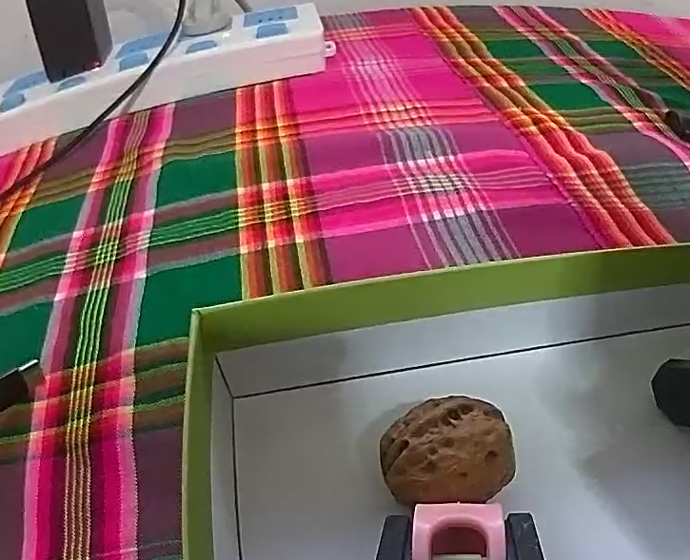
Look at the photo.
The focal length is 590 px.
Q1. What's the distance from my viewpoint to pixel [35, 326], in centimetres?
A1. approximately 19.6 centimetres

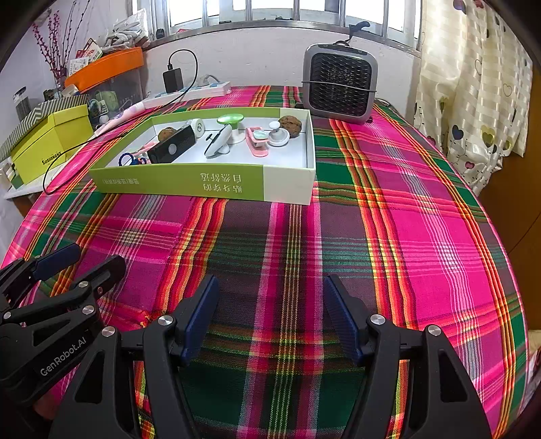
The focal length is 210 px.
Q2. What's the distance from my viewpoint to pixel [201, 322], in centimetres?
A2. approximately 8.4 centimetres

